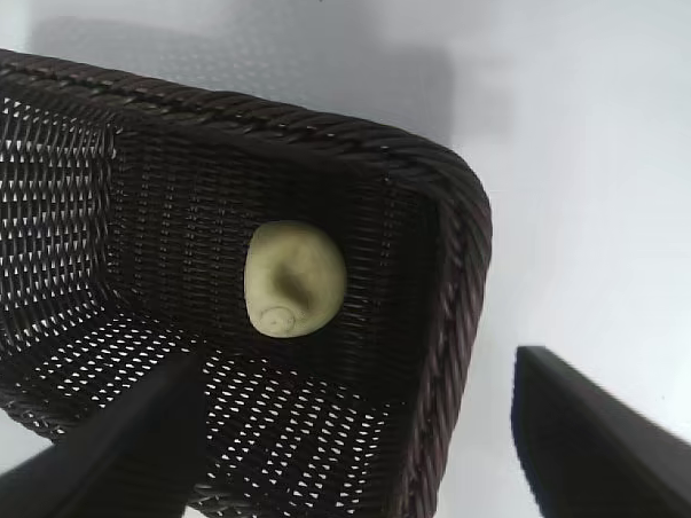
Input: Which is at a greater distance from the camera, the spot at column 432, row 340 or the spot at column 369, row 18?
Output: The spot at column 369, row 18.
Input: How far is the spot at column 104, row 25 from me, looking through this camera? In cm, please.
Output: 37.0 centimetres.
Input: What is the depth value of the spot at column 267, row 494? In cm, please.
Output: 29.7 centimetres.
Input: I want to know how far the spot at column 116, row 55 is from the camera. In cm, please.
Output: 37.1 centimetres.
